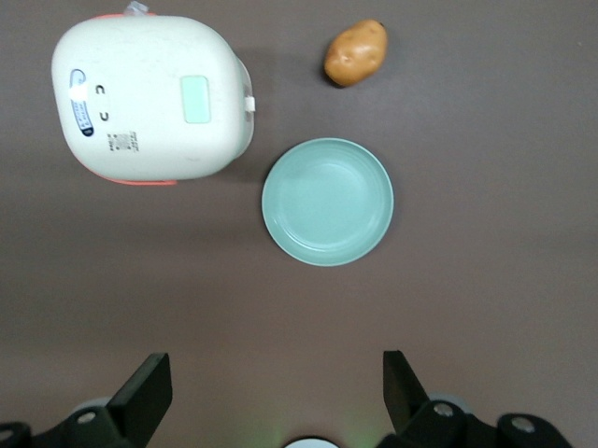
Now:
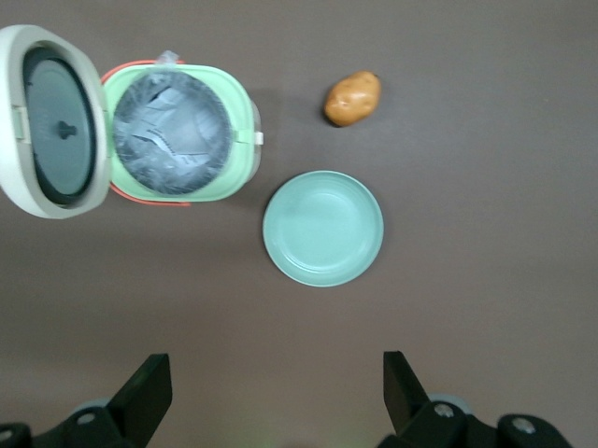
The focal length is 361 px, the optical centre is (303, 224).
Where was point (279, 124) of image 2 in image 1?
[274, 87]
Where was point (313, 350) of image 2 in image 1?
[321, 332]
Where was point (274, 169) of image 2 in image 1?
[270, 139]
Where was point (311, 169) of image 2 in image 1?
[312, 137]
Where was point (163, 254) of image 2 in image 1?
[156, 237]
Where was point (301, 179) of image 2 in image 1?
[301, 149]
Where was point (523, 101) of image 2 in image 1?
[552, 47]
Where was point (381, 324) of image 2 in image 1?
[393, 302]
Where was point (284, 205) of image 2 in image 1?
[284, 179]
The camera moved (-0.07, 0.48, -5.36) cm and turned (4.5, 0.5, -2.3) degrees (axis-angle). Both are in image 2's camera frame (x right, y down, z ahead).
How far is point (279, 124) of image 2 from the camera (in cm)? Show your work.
Same point in image 1: (274, 87)
Lens distortion: small
With the camera's turn undone = (274, 87) rotated by (-4.5, -0.5, 2.3) degrees = (276, 117)
Disparity in y = 117 - 124 = -7 px, too small to triangulate
Estimated depth ≈ 58.9 cm
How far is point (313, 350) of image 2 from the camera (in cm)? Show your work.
Same point in image 1: (321, 332)
Lens distortion: small
With the camera's turn undone = (321, 332) rotated by (-4.5, -0.5, 2.3) degrees = (313, 364)
Disparity in y = 364 - 350 = 14 px
Pixels from centre = 364 - 224 = 140 px
Depth = (focal length * move down - pixels from centre * move ahead) / disparity = (361 * 0.48 - 140 * (-5.36)) / 14 = (173.28 - (-750.4)) / 14 = 923.68 / 14 = 66.0 cm
